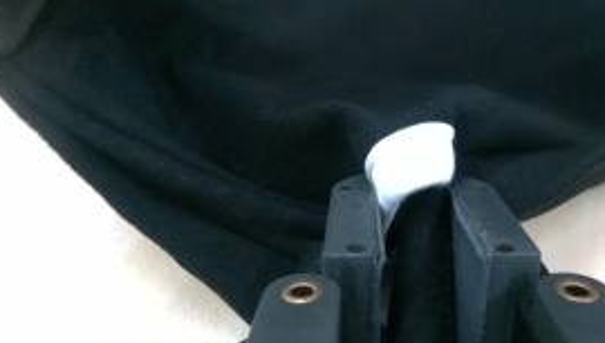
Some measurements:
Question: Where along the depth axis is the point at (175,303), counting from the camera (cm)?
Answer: Around 19.0 centimetres.

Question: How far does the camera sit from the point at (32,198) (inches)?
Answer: Around 9.0 inches.

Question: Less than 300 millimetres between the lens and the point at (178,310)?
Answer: Yes.

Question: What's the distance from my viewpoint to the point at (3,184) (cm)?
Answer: Around 23.5 centimetres.

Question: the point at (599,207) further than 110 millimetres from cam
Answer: Yes.

